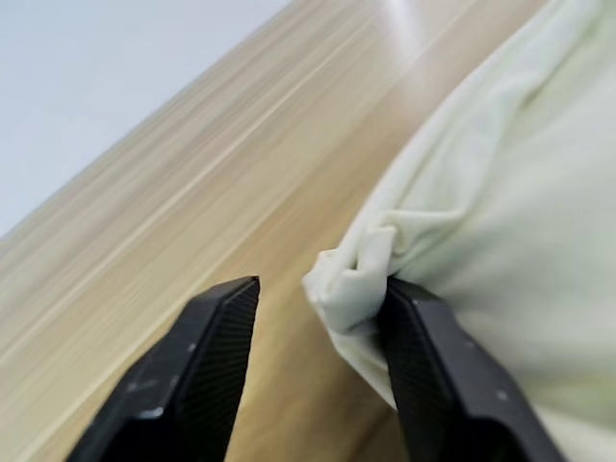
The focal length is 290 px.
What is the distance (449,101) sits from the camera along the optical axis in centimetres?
10.5

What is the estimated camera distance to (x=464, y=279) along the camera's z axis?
8.5cm

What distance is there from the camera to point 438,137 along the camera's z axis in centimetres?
9.7

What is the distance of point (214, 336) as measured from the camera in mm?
64

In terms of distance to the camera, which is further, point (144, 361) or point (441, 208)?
point (441, 208)

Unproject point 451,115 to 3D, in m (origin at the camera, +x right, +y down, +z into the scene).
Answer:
(0.048, -0.046, 0.101)

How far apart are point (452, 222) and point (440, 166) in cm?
2.1

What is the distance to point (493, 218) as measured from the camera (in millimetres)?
83

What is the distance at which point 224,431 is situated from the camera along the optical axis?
69mm

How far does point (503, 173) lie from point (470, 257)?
0.030m

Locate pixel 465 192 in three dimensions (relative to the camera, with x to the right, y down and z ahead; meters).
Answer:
(0.046, -0.017, 0.088)

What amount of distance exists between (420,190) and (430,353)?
52 mm

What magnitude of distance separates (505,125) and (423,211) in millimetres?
45

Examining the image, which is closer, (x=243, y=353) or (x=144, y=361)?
(x=144, y=361)

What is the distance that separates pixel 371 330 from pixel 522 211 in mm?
54

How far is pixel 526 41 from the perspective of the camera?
11.3 cm

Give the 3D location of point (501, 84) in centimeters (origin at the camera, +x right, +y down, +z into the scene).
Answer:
(6.8, -6.0, 10.5)

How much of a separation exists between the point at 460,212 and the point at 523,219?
0.63 inches

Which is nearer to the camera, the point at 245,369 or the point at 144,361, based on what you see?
the point at 144,361

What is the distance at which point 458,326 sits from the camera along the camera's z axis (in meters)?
0.065

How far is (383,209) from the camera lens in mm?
87
